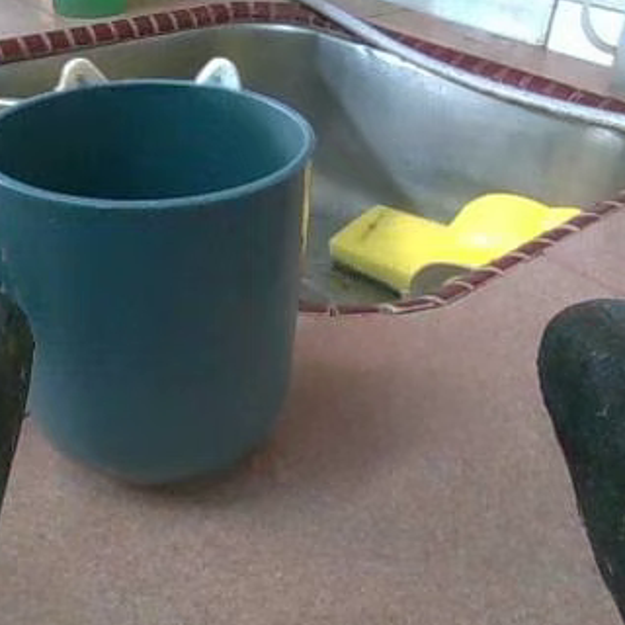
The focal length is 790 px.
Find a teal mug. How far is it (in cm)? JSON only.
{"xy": [125, 250], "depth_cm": 16.3}
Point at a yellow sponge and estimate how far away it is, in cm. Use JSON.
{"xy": [389, 247], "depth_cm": 59.4}
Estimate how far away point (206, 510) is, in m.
0.215
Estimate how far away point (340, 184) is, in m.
0.689
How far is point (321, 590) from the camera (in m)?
0.195
